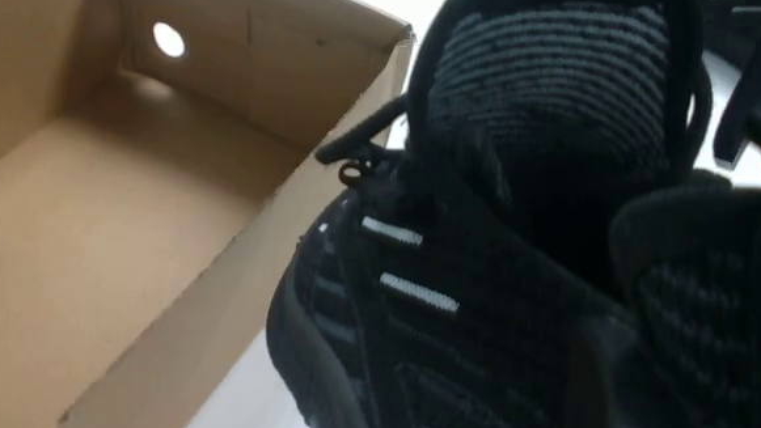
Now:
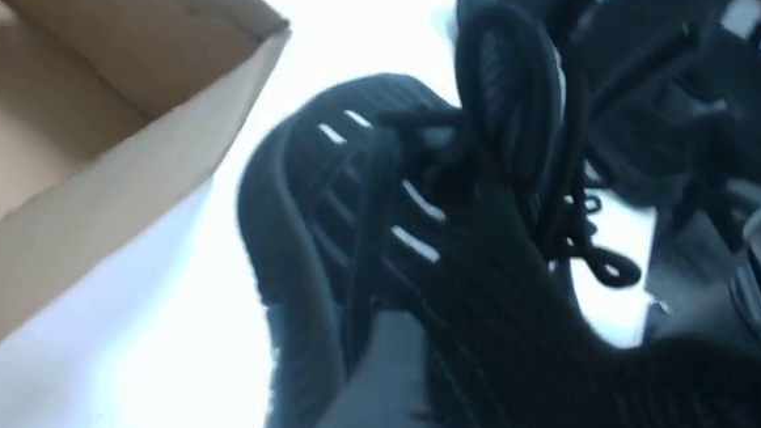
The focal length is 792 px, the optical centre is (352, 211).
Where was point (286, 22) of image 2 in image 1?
[408, 28]
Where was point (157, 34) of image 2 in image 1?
[295, 72]
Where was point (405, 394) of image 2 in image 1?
on the gripper
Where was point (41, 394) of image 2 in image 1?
[274, 414]
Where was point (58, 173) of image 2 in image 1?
[240, 218]
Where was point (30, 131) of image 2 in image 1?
[208, 187]
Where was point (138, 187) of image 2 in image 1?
[313, 213]
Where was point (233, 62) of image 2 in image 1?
[368, 78]
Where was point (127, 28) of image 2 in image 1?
[268, 74]
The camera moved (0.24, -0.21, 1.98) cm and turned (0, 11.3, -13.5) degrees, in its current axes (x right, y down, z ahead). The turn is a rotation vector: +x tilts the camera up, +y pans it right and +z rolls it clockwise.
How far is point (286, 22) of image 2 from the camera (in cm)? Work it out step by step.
In image 1: (408, 28)
Lens distortion: small
With the camera's turn undone = (408, 28) rotated by (0, -11.3, 13.5) degrees = (294, 28)
Parallax in x = 294 - 286 = 8 px, too small to triangulate
Estimated depth ≈ 40.6 cm
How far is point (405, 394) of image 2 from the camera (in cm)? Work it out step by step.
In image 1: it moves with the camera, so can't triangulate
Estimated depth ≈ 8.4 cm
